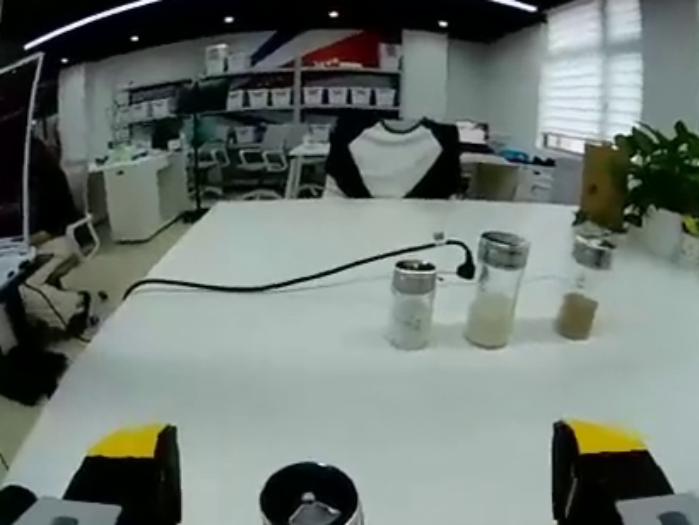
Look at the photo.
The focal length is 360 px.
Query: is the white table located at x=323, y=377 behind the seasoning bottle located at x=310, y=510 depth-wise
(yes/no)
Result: yes
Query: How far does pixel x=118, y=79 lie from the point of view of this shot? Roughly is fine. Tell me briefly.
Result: Pixel x=118, y=79 has a depth from the camera of 169 inches.
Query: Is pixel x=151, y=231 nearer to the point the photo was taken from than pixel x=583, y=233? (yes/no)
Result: no
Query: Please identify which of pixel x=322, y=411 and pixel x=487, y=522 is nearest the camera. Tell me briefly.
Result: Of pixel x=322, y=411 and pixel x=487, y=522, the camera is closer to pixel x=487, y=522.
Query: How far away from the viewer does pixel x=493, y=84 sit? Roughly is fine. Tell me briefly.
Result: Along the camera's viewing axis, pixel x=493, y=84 is 185 inches out.
